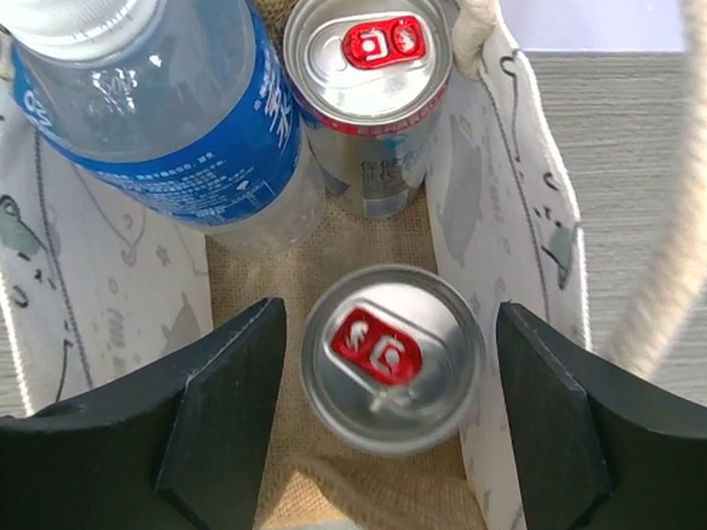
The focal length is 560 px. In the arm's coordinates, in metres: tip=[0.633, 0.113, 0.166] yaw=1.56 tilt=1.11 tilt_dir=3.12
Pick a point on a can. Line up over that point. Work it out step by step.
Can: pixel (392, 361)
Going straight down, the gripper lands at: (389, 318)
Gap right in the picture ≈ 0.001 m
Gap up in the picture ≈ -0.011 m
Picture right, in the arm's axes = (cos(yaw), sin(yaw)) = (cos(1.56), sin(1.56)) = (0.011, 1.000)
Picture up, in the arm's axes = (-sin(yaw), cos(yaw)) = (-1.000, 0.011)
Move = gap right × picture right + gap up × picture up = 0.001 × (0.011, 1.000) + (-0.011) × (-1.000, 0.011) = (0.011, 0.001) m
Goal = tip + move = (0.633, 0.113) + (0.011, 0.001) = (0.644, 0.114) m
Distance to move = √(0.011² + 0.001²) = 0.011 m
Lined up before moving (within 0.02 m)? 0.011 < 0.02, so yes
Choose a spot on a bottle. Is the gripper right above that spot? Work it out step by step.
Bottle: pixel (156, 93)
Going straight down, the gripper lands at: (389, 318)
Gap right in the picture ≈ -0.050 m
Gap up in the picture ≈ 0.042 m
Picture right, in the arm's axes = (cos(yaw), sin(yaw)) = (cos(1.56), sin(1.56)) = (0.011, 1.000)
Picture up, in the arm's axes = (-sin(yaw), cos(yaw)) = (-1.000, 0.011)
Move = gap right × picture right + gap up × picture up = -0.050 × (0.011, 1.000) + 0.042 × (-1.000, 0.011) = (-0.043, -0.050) m
Goal = tip + move = (0.633, 0.113) + (-0.043, -0.050) = (0.590, 0.063) m
Distance to move = √((-0.043)² + (-0.050)²) = 0.066 m
Lined up (within 0.02 m)? 0.066 ≥ 0.02, so no
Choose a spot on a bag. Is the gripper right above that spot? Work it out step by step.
Bag: pixel (34, 278)
Going straight down, the gripper lands at: (389, 318)
Gap right in the picture ≈ -0.092 m
Gap up in the picture ≈ 0.008 m
Picture right, in the arm's axes = (cos(yaw), sin(yaw)) = (cos(1.56), sin(1.56)) = (0.011, 1.000)
Picture up, in the arm's axes = (-sin(yaw), cos(yaw)) = (-1.000, 0.011)
Move = gap right × picture right + gap up × picture up = -0.092 × (0.011, 1.000) + 0.008 × (-1.000, 0.011) = (-0.009, -0.092) m
Goal = tip + move = (0.633, 0.113) + (-0.009, -0.092) = (0.624, 0.021) m
Distance to move = √((-0.009)² + (-0.092)²) = 0.092 m
Lined up (within 0.02 m)? 0.092 ≥ 0.02, so no
